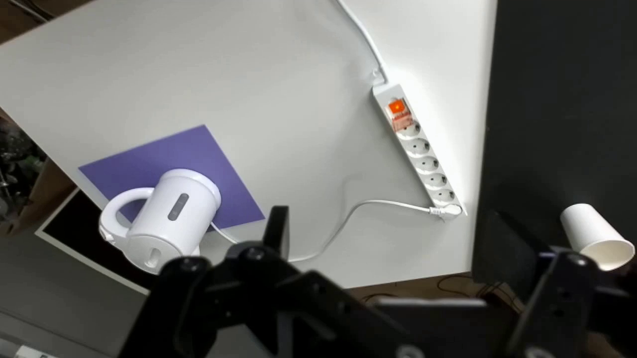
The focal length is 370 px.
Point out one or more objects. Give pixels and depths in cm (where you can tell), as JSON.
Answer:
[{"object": "smooth white counter", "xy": [279, 89], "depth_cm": 63.0}, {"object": "matte black counter", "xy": [563, 125], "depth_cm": 62.8}, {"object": "thick white cord", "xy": [366, 36]}, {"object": "white plug", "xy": [450, 211], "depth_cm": 71.4}]

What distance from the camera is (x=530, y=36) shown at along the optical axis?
21.40 inches

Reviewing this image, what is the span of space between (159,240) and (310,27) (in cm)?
43.5

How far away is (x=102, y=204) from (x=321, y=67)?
611 mm

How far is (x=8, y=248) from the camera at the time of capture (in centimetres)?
131.3

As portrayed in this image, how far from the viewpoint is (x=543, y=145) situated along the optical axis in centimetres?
65.4

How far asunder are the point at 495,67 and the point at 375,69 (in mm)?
189

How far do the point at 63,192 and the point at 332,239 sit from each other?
1114 millimetres

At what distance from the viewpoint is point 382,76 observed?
599 mm

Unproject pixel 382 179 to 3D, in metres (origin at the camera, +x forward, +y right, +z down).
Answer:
(0.732, 0.124, -0.003)

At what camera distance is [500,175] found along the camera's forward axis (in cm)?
70.3

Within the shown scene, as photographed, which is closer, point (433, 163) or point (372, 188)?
point (433, 163)

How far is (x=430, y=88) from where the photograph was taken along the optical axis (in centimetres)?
60.6

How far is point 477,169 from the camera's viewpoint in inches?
27.55

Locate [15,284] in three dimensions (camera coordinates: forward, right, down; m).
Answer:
(1.277, -1.066, 0.361)

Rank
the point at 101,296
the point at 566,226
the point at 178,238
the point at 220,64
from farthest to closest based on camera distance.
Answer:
1. the point at 101,296
2. the point at 566,226
3. the point at 178,238
4. the point at 220,64

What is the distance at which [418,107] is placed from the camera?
62.9 cm

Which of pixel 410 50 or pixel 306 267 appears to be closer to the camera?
pixel 410 50
